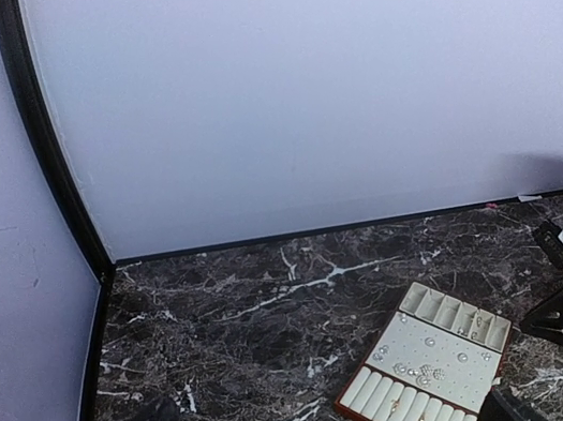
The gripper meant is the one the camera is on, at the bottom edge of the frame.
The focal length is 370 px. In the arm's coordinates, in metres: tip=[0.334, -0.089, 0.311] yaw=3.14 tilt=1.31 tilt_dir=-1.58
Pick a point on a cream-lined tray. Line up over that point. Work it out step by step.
Cream-lined tray: at (417, 390)
Where the gripper would land: below the image
Error right in the image ~ 0.101 m
Error up in the image ~ 0.138 m
Image right, in the arm's axes = (cos(yaw), sin(yaw)) = (cos(3.14), sin(3.14)) = (-1.000, 0.002)
Image up, in the arm's axes = (-sin(yaw), cos(yaw)) = (-0.002, -1.000)
Move = error right * image right + error up * image up = 0.101 * (-1.000, 0.002) + 0.138 * (-0.002, -1.000) = (-0.101, -0.138) m
Target = tip + move = (0.334, -0.089) + (-0.101, -0.138) = (0.233, -0.227) m
Length of the move = sqrt((-0.101)**2 + (-0.138)**2) = 0.171 m
Already lined up (within 0.02 m)? 0.171 >= 0.02, so no
